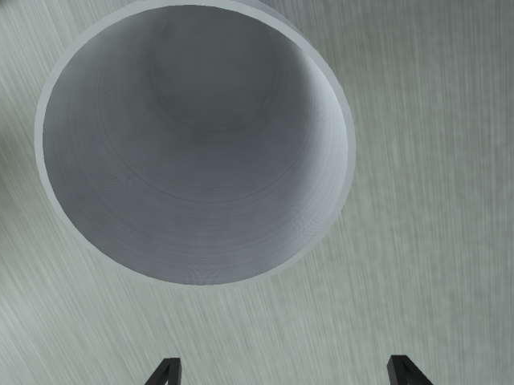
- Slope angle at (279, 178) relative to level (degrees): 84
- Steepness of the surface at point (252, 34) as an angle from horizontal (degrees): 0
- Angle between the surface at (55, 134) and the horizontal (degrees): 89
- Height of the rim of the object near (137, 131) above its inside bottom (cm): 11.3
